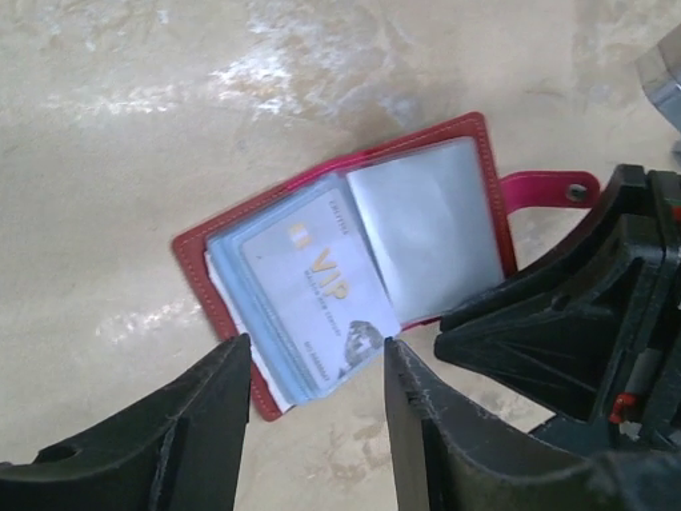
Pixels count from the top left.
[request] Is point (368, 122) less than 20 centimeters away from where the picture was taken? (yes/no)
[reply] no
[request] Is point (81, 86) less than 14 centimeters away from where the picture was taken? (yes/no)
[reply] no
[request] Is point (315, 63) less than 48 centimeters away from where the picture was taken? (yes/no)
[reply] yes
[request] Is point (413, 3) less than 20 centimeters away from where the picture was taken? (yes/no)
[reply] no
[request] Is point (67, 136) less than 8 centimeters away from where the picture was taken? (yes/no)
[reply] no
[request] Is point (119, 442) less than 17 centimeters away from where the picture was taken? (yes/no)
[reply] yes
